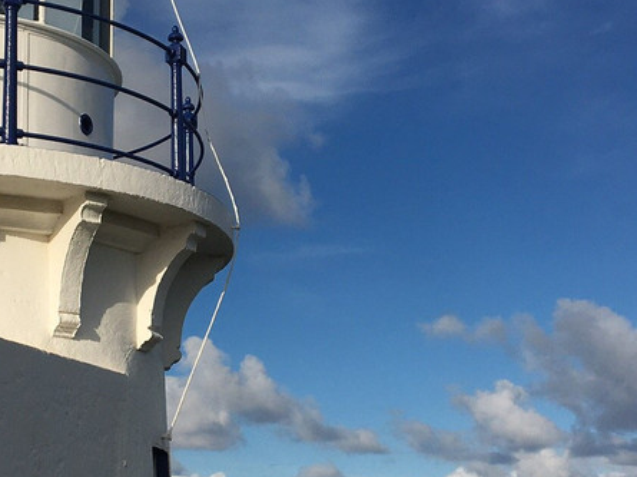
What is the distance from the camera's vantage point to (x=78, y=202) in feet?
25.4

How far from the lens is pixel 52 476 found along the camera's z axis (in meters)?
7.05

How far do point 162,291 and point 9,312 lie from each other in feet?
4.07

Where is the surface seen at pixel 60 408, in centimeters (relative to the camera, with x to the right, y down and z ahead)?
(-154, 102, 718)

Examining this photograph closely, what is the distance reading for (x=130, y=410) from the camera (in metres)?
8.13

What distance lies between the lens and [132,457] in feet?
26.6

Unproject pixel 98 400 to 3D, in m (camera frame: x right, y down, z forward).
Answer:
(-1.40, 1.03, 7.65)

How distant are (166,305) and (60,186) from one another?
1767mm

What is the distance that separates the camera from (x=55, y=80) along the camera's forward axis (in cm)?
839

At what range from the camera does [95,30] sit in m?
9.08

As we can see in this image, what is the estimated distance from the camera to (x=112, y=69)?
356 inches

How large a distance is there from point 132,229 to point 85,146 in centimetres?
69

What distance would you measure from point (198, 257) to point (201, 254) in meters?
0.03

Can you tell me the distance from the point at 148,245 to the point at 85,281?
2.04 ft

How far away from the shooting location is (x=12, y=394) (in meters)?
6.66

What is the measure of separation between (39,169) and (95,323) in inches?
50.7

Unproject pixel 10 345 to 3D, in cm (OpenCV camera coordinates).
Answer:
(-171, 59, 666)

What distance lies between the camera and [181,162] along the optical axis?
870cm
